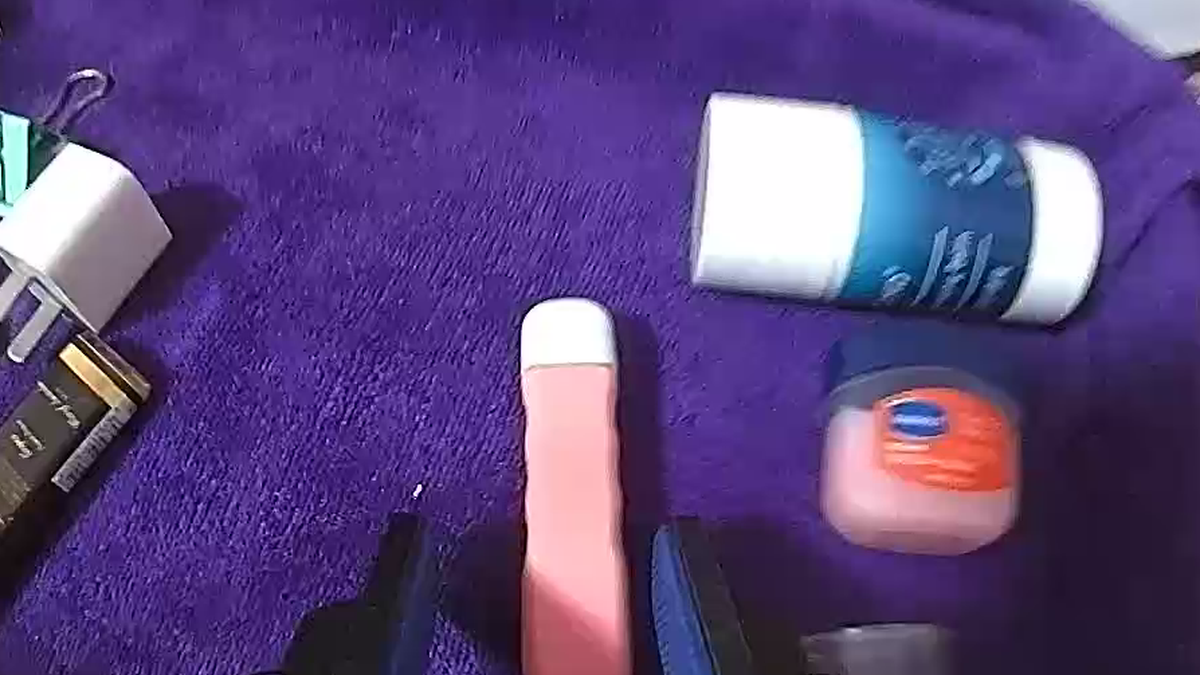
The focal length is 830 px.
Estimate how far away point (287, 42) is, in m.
0.199
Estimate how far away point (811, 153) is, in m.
0.132
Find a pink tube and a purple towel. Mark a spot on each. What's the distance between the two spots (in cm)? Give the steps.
Pink tube: pixel (572, 517), depth ≈ 12.3 cm
Purple towel: pixel (368, 168), depth ≈ 18.0 cm
Offset in the image plane ≈ 7.8 cm
Depth offset = 18.0 - 12.3 = 5.7 cm
Distance = √(offset in the image plane² + depth offset²) = √(7.8² + 5.7²) = 9.7 cm
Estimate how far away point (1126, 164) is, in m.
0.137
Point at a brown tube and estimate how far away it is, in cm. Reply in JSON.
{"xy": [12, 491], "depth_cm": 13.2}
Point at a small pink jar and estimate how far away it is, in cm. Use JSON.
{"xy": [921, 458], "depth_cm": 11.9}
